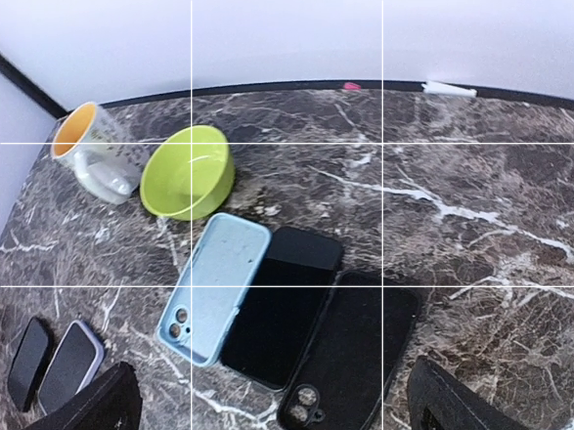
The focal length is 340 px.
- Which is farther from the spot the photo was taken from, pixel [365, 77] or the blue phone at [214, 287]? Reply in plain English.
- Pixel [365, 77] is the more distant one.
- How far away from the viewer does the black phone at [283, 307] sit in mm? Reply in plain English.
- 291mm or so.
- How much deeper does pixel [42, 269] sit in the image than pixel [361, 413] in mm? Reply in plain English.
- Looks like 220mm.
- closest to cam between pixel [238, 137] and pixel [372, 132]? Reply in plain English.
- The nearer one is pixel [372, 132].
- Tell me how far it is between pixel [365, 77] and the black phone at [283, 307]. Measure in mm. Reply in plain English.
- Looks like 301mm.
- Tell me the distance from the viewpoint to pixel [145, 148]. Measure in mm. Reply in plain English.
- Close to 467mm.
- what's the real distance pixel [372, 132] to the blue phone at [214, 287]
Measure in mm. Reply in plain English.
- 230mm or so.
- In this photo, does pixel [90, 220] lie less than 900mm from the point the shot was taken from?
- Yes.
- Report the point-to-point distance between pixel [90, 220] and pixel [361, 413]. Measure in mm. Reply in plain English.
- About 443mm.
